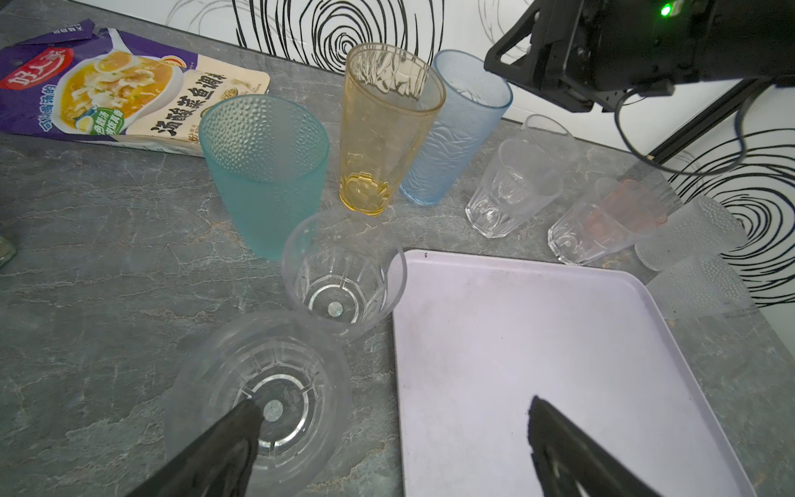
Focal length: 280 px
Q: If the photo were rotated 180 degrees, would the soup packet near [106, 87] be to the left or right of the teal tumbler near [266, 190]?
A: right
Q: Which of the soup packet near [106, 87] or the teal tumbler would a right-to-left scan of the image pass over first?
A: the teal tumbler
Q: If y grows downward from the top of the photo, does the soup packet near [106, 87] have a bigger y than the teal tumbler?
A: no
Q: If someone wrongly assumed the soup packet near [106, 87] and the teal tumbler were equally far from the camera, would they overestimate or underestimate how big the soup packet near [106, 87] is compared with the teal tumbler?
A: underestimate
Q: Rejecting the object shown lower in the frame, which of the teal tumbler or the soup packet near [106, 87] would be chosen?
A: the soup packet
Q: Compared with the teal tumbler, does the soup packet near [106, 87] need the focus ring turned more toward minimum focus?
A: no
